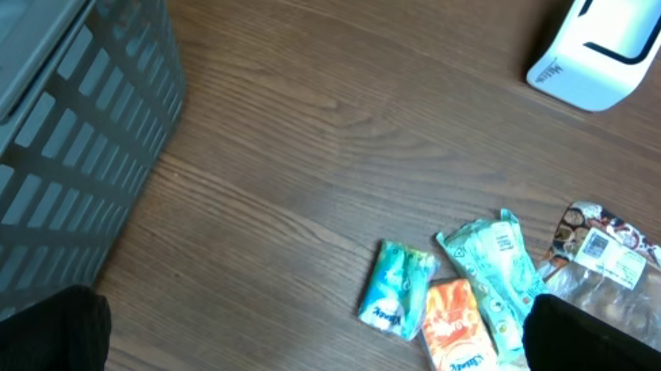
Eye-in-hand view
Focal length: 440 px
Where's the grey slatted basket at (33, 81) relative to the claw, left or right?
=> Left.
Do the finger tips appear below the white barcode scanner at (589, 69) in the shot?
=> Yes.
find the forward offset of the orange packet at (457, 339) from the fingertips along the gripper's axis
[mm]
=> About 199 mm.
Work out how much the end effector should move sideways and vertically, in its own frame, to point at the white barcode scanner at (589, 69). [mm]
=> Right 261 mm / down 33 mm.
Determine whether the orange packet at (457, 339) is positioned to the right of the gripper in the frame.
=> Yes.
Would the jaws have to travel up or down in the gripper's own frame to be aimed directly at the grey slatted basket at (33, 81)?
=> Up.
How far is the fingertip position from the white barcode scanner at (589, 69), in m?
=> About 0.427 m.
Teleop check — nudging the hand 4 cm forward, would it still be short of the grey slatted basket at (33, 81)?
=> Yes.
